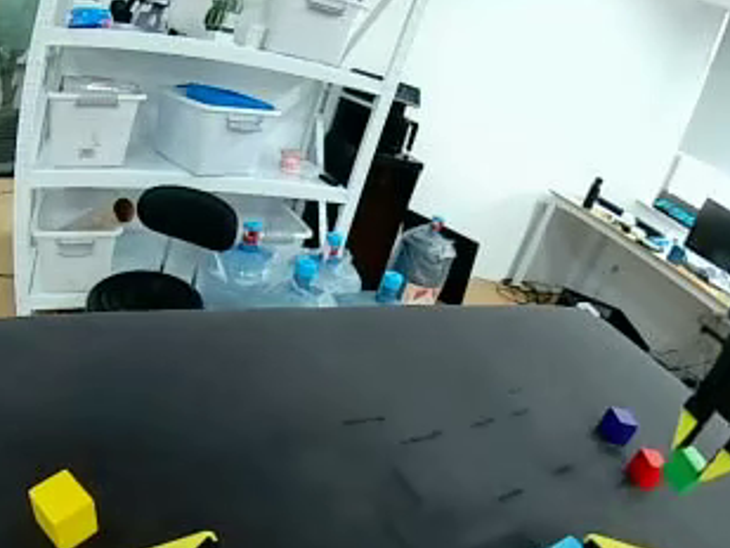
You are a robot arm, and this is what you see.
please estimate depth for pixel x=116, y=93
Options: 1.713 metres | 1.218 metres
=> 1.218 metres
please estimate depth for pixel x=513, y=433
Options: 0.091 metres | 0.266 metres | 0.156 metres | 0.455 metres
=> 0.455 metres
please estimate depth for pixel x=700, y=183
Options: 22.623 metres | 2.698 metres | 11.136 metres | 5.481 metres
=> 2.698 metres
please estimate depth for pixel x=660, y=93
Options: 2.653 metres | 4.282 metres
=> 2.653 metres
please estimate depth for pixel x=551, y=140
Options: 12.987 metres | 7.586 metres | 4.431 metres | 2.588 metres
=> 2.588 metres
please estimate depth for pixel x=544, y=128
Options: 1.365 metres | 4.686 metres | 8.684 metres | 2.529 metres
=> 2.529 metres
